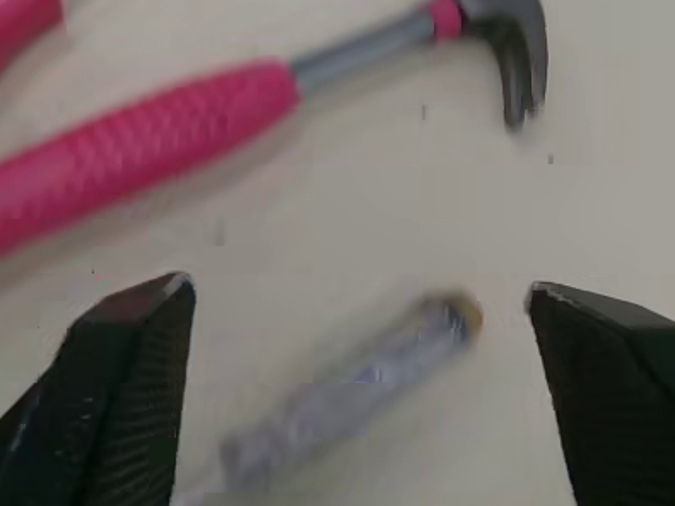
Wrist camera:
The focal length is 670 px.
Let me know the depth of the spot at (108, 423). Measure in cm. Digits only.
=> 6.2
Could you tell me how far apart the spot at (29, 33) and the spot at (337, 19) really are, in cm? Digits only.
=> 7.8
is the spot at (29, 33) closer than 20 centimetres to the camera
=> yes
